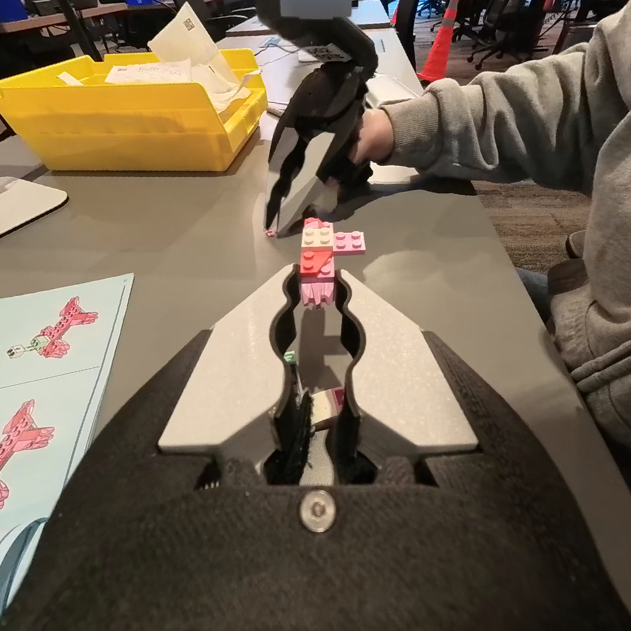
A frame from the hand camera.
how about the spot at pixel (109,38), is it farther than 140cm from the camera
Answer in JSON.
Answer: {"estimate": true}
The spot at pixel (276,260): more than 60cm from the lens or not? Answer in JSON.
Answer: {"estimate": false}
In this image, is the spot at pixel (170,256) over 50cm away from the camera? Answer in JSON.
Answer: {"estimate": false}
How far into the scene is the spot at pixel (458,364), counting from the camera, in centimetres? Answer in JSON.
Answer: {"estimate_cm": 8.4}
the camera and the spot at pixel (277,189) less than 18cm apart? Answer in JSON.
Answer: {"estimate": false}
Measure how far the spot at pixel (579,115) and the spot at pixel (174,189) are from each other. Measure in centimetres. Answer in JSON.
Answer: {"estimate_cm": 43.5}
